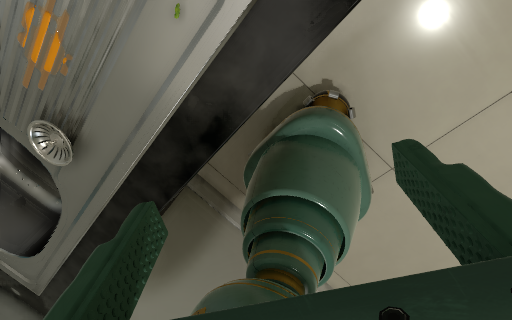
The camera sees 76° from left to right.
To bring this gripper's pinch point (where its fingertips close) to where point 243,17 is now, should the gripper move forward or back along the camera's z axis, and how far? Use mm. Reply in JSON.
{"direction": "forward", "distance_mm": 193}

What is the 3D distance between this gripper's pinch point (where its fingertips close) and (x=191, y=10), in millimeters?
287

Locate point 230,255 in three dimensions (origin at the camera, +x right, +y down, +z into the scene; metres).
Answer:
(-0.114, 0.428, 1.457)

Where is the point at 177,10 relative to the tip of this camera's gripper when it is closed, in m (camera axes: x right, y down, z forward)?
(-0.095, -0.181, 0.210)

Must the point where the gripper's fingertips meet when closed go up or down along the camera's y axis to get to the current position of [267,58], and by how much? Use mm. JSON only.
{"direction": "up", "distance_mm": 127}

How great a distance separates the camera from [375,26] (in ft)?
3.482

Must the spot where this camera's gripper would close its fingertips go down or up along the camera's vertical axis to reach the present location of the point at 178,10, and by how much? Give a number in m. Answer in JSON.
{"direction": "up", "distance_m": 0.181}

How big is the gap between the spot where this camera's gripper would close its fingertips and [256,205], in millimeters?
756

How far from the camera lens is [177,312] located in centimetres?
115.9

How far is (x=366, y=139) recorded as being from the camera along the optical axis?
1268 millimetres

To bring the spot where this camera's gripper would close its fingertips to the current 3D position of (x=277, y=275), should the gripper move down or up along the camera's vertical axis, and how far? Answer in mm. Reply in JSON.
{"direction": "down", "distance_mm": 241}

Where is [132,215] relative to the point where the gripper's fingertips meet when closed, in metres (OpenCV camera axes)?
(-0.062, 0.010, -0.007)

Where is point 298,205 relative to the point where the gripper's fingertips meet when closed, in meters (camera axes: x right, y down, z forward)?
(0.100, 0.100, 0.671)

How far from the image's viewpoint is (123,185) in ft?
1.758

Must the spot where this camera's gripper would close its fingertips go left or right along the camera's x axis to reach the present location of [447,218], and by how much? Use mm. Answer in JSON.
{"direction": "right", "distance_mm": 51}

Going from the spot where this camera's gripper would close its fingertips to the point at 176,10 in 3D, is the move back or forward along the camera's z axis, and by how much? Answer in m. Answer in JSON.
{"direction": "forward", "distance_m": 0.211}

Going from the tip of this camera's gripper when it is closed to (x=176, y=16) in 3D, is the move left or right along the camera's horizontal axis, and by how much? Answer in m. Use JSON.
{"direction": "left", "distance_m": 0.097}
